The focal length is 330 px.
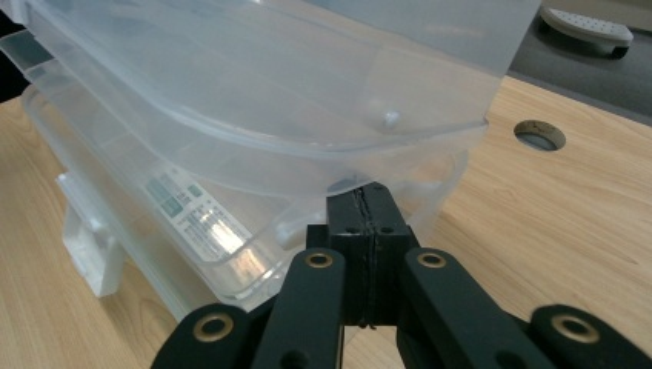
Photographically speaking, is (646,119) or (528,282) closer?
(528,282)

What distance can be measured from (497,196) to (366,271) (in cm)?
26.3

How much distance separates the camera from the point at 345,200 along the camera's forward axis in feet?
0.365

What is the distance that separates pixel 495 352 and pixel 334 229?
0.046 meters

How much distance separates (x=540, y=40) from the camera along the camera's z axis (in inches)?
61.20

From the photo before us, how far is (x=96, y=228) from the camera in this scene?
0.187 metres

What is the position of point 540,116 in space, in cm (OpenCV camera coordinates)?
(24.1, -7.7, 36.9)

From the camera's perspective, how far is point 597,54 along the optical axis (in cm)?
144.7

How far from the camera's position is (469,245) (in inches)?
10.70

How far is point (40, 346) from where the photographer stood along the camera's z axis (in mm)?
240

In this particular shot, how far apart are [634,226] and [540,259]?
91mm

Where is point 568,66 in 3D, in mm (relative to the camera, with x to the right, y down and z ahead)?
(1036, -504, 1405)

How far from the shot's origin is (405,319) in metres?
0.076

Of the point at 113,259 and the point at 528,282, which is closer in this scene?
the point at 113,259

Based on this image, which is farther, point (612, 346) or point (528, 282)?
point (528, 282)

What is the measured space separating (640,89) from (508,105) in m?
1.372

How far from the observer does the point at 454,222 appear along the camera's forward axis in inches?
11.30

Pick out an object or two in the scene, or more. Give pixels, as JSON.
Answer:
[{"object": "green-and-white label", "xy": [188, 211]}]
